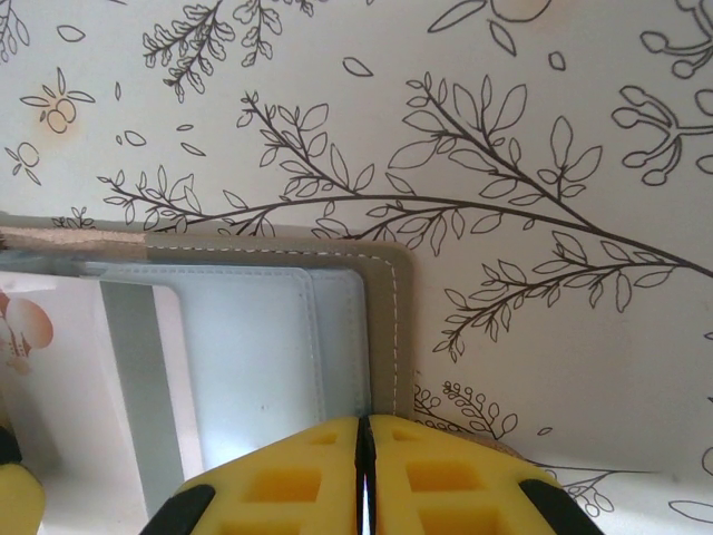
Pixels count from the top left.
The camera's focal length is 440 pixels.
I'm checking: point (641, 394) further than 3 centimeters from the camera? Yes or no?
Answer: yes
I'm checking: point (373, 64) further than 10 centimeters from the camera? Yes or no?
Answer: no
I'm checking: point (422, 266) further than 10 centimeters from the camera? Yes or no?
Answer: no
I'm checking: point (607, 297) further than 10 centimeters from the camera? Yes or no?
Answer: no
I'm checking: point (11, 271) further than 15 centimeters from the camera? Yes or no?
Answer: no
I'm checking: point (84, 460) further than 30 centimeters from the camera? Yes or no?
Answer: no
